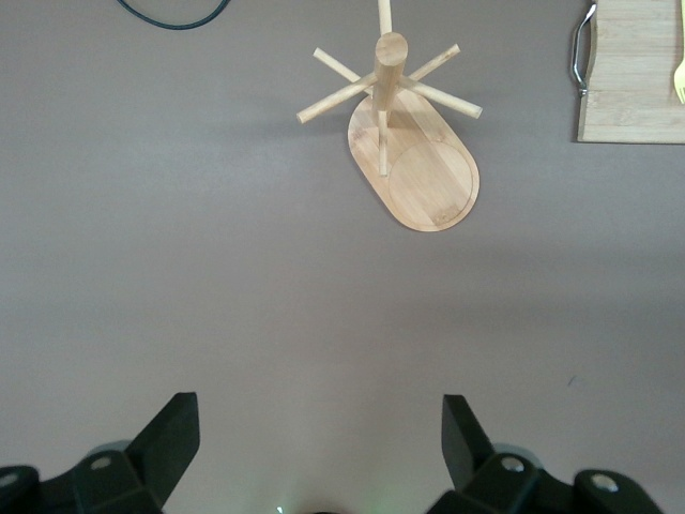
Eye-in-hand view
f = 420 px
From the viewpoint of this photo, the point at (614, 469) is 0.66 meters away.
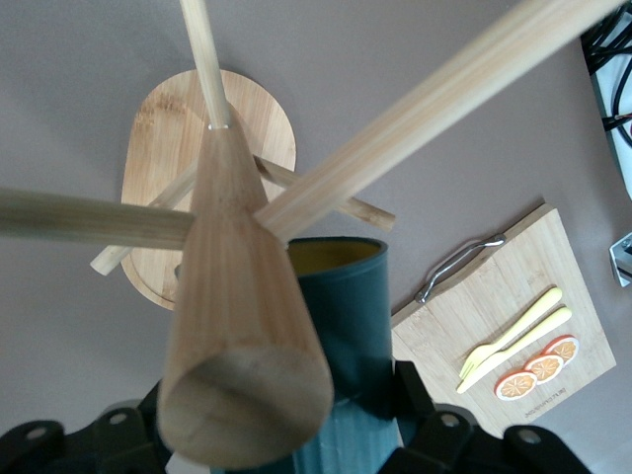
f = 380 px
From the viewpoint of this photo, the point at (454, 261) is 0.42 meters away.
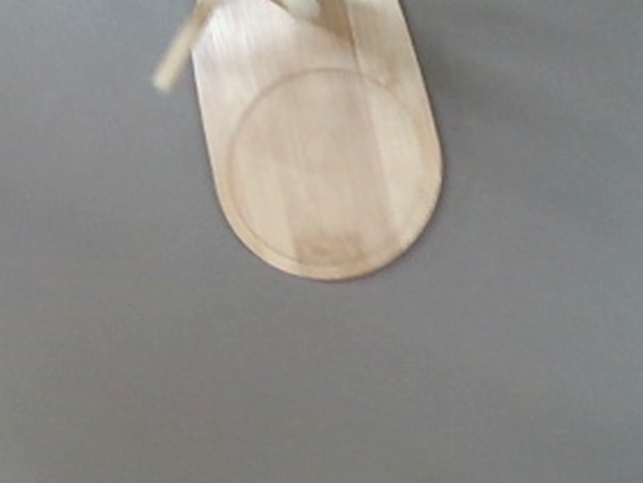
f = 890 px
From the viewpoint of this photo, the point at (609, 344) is 0.55 meters away.
